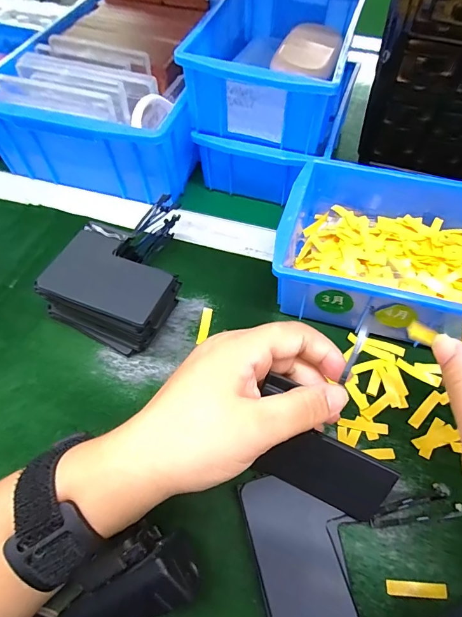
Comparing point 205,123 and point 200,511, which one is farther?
point 205,123

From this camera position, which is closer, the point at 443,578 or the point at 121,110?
the point at 443,578

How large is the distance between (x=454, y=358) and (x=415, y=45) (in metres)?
0.233

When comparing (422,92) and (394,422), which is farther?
(422,92)

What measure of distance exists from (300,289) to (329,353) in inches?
3.56

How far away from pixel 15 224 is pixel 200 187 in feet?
0.648

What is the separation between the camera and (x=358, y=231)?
0.313m

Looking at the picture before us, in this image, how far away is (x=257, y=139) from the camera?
348mm

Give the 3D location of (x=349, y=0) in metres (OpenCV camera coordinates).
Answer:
(0.121, -0.307, 0.395)

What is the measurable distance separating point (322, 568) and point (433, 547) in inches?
2.91

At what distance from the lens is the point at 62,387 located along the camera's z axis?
28.2 centimetres

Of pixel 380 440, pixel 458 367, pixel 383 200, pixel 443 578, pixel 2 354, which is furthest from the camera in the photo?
pixel 383 200

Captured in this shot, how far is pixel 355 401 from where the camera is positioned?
264 millimetres

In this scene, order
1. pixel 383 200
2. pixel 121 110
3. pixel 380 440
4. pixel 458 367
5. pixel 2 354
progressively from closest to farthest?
pixel 458 367, pixel 380 440, pixel 2 354, pixel 383 200, pixel 121 110

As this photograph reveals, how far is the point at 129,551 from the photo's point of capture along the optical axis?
17.2 cm

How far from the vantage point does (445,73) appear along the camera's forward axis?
0.929 ft

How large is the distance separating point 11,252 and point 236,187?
0.228 m

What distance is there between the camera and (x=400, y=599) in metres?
0.195

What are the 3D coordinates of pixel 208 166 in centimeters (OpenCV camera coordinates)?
(-2.2, -14.2, 39.0)

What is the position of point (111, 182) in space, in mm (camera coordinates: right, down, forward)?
(-120, -125, 391)

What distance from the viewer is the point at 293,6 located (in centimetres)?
42.2

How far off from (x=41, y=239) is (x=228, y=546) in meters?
0.321

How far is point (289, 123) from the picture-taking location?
0.325m
